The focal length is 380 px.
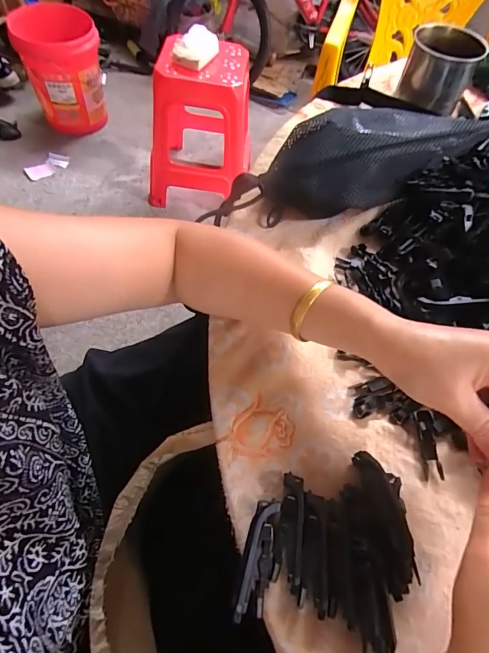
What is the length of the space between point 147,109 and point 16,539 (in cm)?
177.3

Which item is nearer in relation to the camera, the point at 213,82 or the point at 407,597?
the point at 407,597

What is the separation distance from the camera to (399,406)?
1.073 feet

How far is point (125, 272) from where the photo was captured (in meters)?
0.304

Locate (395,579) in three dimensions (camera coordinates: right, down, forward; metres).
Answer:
(0.104, 0.173, 0.255)

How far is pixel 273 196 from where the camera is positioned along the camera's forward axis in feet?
1.376

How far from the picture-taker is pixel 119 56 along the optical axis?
173.0 cm

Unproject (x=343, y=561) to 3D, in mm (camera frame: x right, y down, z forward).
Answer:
(71, 167, 265)

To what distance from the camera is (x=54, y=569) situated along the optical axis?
295mm

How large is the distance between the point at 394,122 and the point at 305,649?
1.708 feet

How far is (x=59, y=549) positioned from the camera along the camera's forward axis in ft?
1.008

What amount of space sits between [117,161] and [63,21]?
0.453m

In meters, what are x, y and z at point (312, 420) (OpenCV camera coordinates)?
(0.059, 0.082, 0.322)

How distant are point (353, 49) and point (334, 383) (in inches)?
81.14

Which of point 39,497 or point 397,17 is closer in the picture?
point 39,497

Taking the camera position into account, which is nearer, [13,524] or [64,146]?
[13,524]

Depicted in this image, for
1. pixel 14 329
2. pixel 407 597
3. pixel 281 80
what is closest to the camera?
pixel 14 329

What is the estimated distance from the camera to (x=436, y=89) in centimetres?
50.1

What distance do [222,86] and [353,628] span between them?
1248 millimetres

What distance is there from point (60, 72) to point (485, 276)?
1498 mm

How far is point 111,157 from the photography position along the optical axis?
1.511 meters

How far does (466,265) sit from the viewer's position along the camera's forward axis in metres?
0.353

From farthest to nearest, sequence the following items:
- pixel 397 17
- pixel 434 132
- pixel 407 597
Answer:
pixel 397 17, pixel 434 132, pixel 407 597
